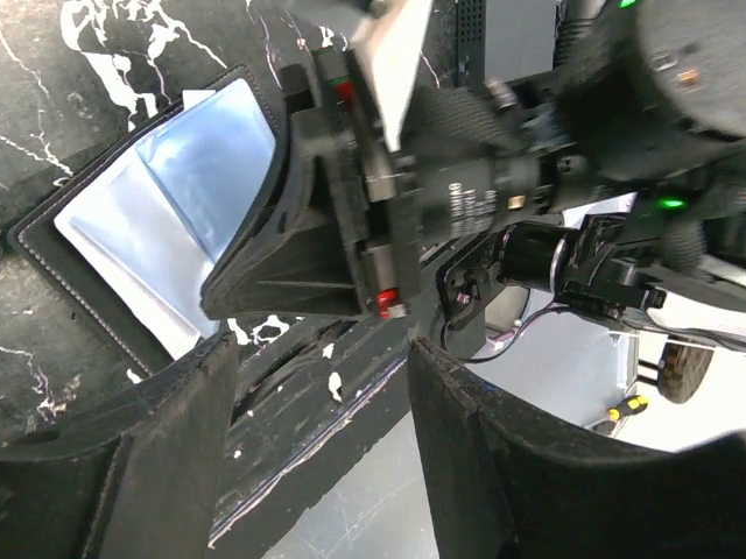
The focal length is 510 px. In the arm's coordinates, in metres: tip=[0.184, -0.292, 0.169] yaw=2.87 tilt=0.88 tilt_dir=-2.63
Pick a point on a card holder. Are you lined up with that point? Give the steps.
Card holder: at (36, 238)
Going straight down, the gripper lands at: (159, 265)
Offset right in the image ≈ -0.049 m
Offset up in the image ≈ 0.020 m
Image right, in the arm's axes = (cos(yaw), sin(yaw)) = (cos(2.87), sin(2.87)) = (-0.963, 0.268)
Image up, in the arm's axes = (-sin(yaw), cos(yaw)) = (-0.268, -0.963)
Move = offset right · image right + offset up · image up = -0.049 · (-0.963, 0.268) + 0.020 · (-0.268, -0.963) = (0.042, -0.032) m
Goal = tip + move = (0.184, -0.292) + (0.042, -0.032) = (0.226, -0.324) m
Distance to move = √(0.042² + (-0.032)²) = 0.053 m
Lined up (within 0.02 m)? 0.053 ≥ 0.02, so no
